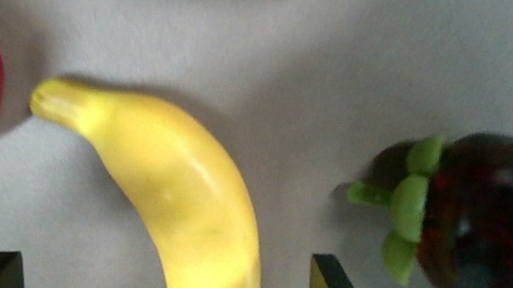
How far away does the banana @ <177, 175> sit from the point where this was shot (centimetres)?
16.3
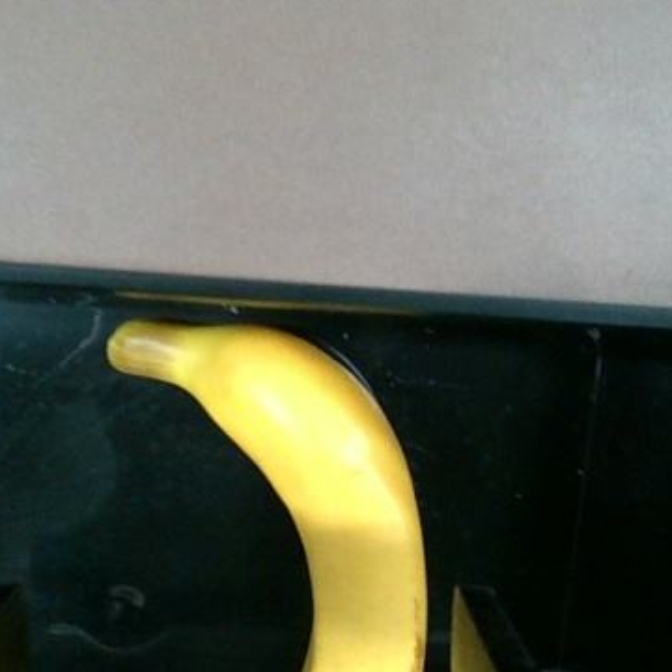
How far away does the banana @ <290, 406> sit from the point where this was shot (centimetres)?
19.5
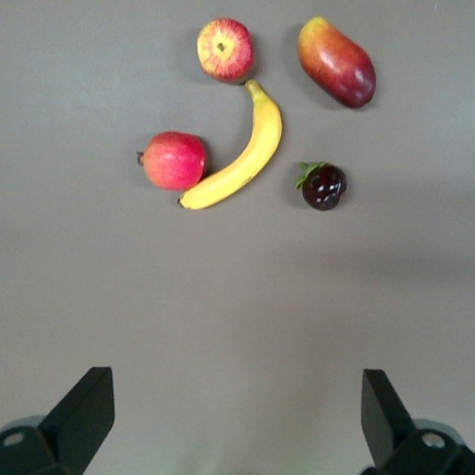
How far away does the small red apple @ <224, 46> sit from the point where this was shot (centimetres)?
49.4
